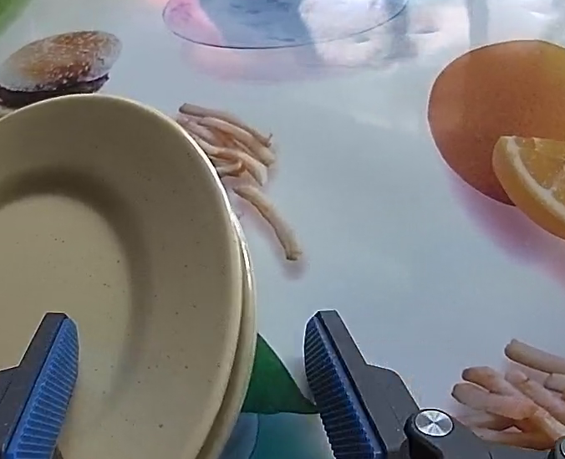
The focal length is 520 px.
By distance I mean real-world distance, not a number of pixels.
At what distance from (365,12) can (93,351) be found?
5.93 inches

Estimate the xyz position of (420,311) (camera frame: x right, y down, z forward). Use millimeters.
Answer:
(36, 21, 127)

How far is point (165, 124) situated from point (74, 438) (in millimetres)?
84

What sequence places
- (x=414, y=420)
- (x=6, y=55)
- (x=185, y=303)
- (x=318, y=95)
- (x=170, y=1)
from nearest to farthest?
(x=414, y=420), (x=185, y=303), (x=318, y=95), (x=170, y=1), (x=6, y=55)

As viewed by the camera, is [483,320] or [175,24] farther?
[175,24]

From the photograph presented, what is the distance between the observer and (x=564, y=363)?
0.362ft

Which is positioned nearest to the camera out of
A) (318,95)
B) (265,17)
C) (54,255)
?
(54,255)

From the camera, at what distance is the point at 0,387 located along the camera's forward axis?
0.084 meters

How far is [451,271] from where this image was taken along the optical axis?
0.130 m

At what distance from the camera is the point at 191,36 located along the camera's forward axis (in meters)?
0.202

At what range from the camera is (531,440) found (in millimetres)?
105

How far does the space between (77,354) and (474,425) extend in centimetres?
9.8

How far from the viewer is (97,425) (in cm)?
10.6

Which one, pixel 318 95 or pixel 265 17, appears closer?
pixel 318 95

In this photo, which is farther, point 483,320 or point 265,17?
point 265,17

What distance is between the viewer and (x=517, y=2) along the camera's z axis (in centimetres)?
16.4

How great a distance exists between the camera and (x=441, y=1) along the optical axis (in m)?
0.174

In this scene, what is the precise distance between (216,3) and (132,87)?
0.054m

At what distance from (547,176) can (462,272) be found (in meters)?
0.039

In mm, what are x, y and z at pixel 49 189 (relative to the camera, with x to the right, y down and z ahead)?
(-72, -12, 147)

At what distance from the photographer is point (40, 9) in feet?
0.845

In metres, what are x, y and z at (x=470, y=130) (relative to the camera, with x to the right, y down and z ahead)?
(0.058, -0.028, 0.146)

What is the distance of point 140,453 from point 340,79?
0.131 meters
